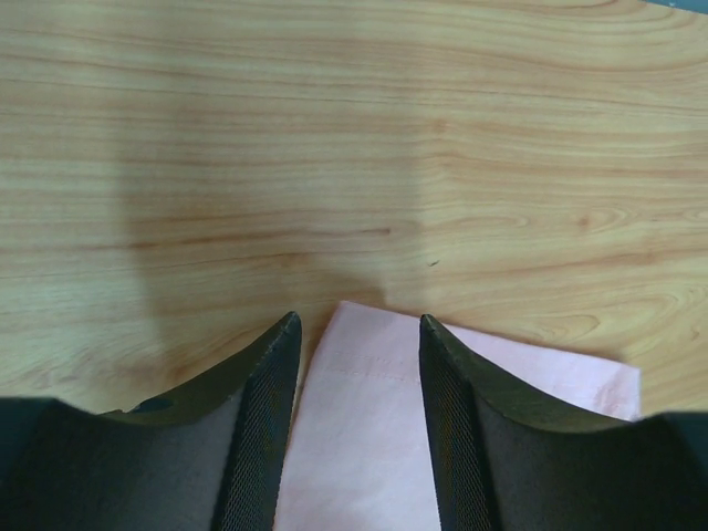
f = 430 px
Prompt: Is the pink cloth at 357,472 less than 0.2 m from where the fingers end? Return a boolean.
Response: True

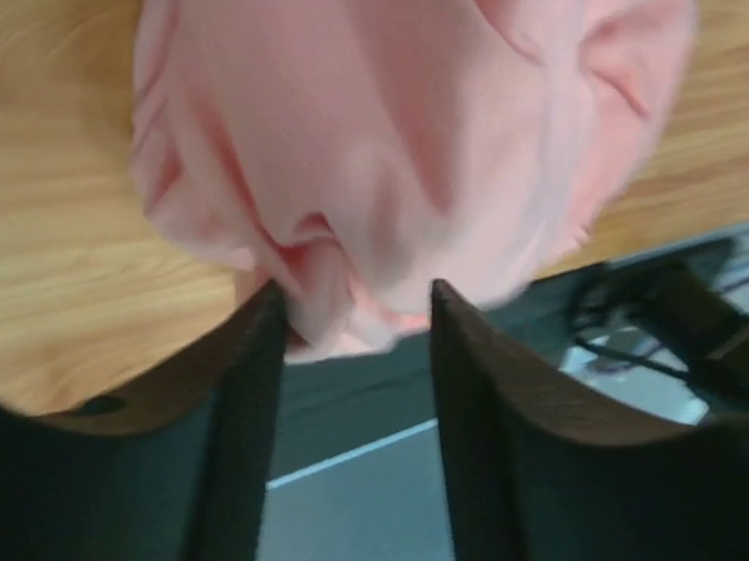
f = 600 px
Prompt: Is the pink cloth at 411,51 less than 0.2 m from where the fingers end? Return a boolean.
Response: True

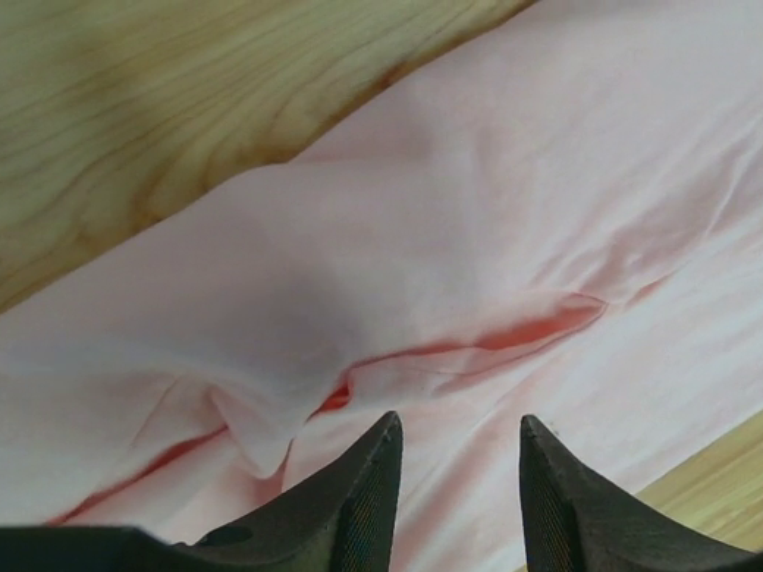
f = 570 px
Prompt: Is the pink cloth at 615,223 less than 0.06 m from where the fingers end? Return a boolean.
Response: False

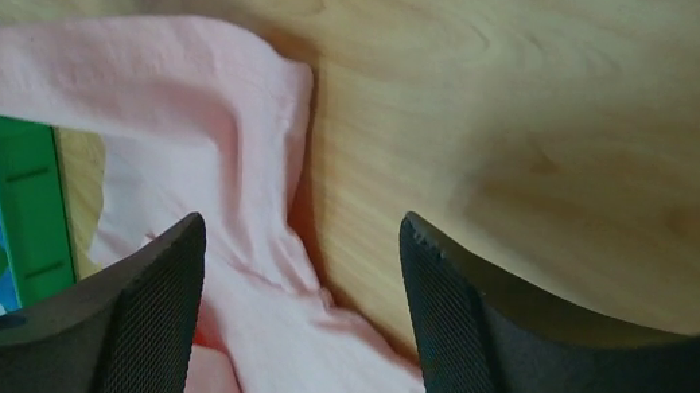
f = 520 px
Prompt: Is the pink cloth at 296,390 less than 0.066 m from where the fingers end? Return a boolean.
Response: False

